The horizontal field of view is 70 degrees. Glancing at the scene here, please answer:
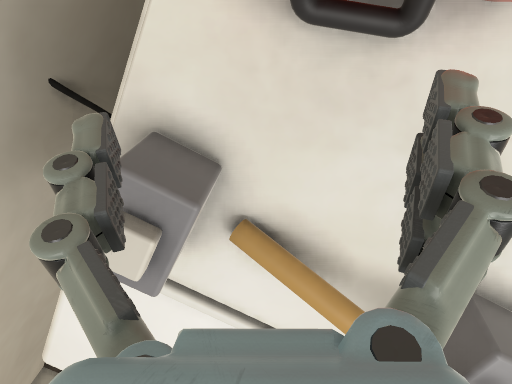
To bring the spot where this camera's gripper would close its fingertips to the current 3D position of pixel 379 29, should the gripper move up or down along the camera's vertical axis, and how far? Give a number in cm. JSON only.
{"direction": "up", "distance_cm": 9.2}

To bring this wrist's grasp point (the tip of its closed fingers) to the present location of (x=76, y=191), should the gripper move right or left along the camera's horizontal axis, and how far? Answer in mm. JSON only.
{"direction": "left", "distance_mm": 57}

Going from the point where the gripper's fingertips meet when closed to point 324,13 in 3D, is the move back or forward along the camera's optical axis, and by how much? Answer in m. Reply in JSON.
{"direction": "forward", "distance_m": 0.120}

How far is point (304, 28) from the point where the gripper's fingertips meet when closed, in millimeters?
200

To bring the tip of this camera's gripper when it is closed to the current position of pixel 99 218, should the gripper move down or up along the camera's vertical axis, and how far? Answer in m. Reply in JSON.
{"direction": "down", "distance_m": 0.033}

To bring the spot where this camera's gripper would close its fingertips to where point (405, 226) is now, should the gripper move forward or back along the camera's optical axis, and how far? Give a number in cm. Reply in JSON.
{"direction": "back", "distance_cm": 2.5}

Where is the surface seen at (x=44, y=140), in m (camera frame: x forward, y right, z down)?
(0.886, -0.512, -0.125)

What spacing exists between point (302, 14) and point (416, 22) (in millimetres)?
80

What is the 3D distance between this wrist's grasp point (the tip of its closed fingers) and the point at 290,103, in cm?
20.2

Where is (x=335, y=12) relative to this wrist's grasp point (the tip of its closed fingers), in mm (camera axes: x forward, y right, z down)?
(119, 54, -103)

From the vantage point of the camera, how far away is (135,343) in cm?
7.4

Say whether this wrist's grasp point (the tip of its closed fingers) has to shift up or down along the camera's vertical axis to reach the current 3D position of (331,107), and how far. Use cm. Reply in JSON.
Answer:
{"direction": "up", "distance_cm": 5.2}

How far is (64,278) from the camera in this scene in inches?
3.62

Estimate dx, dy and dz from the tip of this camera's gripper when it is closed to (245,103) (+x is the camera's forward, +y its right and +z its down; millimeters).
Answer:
(198, -13, -57)

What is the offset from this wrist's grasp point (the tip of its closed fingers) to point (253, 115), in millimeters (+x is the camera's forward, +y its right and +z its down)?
(202, -6, -47)

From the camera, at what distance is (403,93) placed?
31.9 cm

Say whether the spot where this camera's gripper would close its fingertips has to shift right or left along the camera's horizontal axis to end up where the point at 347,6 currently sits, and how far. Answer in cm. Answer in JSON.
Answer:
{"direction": "right", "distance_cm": 6.2}

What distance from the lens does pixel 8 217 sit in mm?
899

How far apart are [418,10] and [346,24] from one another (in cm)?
4.8
